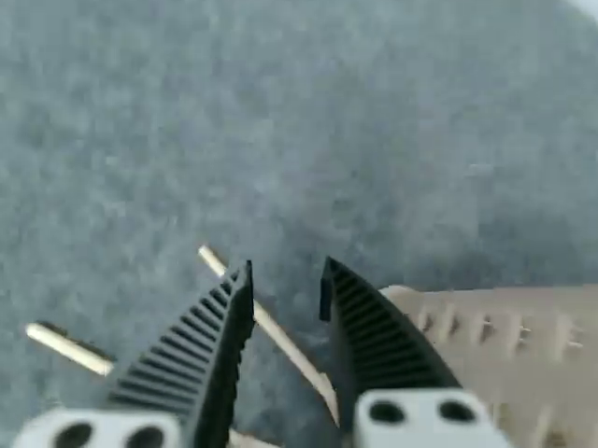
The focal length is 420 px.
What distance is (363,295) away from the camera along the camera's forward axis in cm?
11.3

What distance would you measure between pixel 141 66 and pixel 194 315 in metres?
0.16

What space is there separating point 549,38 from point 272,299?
0.884 ft

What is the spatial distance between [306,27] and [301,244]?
0.13m

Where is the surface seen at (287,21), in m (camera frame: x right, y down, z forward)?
(-0.006, -0.116, 0.242)

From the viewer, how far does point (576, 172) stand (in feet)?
0.90

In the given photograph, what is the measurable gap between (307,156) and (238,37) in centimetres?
7.5

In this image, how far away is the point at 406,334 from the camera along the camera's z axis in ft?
0.32

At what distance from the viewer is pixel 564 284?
0.832 feet

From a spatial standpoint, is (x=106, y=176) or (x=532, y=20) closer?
(x=106, y=176)

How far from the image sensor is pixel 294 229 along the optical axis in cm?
21.6

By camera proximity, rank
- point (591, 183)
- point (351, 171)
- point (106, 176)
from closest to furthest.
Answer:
point (106, 176)
point (351, 171)
point (591, 183)

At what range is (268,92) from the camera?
0.23 m

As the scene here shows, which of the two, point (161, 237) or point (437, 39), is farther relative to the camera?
point (437, 39)

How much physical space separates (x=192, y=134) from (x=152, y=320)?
0.09m

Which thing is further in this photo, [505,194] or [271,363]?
[505,194]

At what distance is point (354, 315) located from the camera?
0.11m

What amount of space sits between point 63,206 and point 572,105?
12.47 inches

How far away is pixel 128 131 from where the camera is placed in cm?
20.3

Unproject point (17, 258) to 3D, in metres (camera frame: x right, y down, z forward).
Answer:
(-0.119, 0.014, 0.179)

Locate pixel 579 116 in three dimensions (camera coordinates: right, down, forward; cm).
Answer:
(19.2, -7.5, 28.8)

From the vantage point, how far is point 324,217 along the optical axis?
22.2 centimetres

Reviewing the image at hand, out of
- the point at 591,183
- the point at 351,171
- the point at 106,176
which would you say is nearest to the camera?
the point at 106,176
